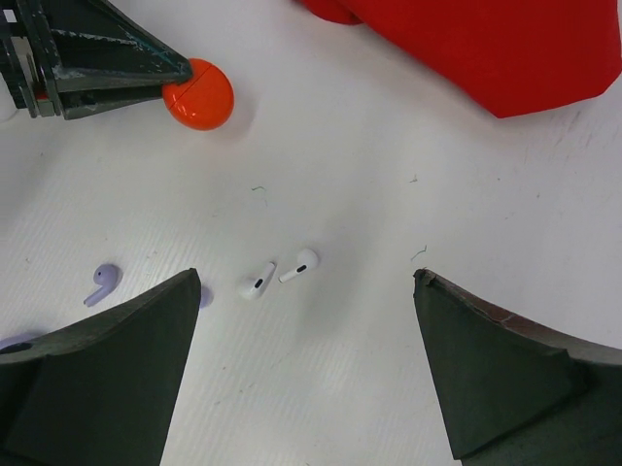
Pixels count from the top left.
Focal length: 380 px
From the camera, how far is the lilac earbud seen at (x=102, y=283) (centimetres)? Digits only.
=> 27.0
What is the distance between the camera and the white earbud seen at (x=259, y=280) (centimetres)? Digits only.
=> 27.7
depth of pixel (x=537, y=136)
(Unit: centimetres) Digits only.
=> 31.9
